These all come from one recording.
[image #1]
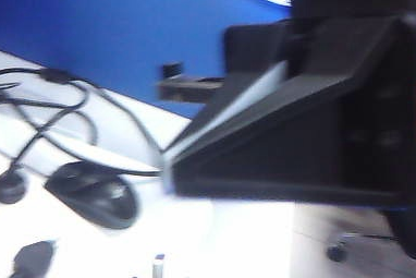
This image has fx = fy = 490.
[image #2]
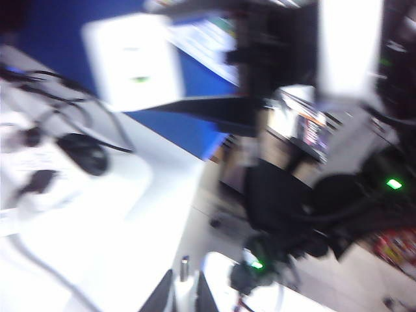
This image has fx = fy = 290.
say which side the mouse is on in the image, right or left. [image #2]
left

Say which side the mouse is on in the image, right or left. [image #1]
left

